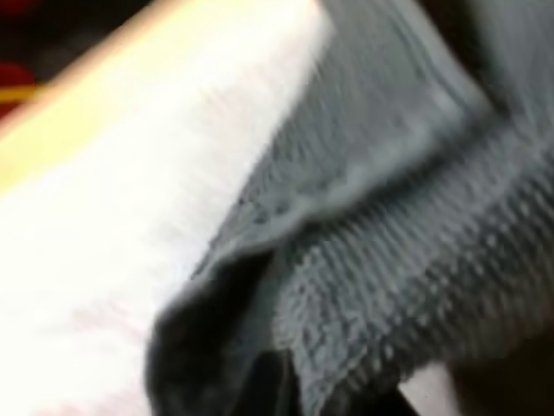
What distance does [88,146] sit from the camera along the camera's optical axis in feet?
1.430

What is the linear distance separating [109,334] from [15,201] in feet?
0.498

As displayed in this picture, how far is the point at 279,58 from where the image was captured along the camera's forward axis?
13.29 inches

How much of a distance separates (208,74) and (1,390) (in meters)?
0.220

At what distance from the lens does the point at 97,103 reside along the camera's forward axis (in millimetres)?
441

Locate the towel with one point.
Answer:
(454, 208)

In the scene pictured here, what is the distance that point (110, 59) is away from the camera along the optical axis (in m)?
0.442

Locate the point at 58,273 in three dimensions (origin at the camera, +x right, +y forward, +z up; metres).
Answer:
(-0.124, 0.423, -0.037)

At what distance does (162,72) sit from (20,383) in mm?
191

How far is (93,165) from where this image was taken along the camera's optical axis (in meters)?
0.426

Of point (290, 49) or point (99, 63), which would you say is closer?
point (290, 49)

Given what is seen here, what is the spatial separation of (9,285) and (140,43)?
16.8 cm

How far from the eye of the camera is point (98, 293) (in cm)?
39.1

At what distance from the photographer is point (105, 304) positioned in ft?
1.261

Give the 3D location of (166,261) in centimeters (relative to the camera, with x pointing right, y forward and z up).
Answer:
(-5.3, 36.0, -2.6)

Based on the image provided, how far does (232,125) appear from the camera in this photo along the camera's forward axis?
0.350 meters
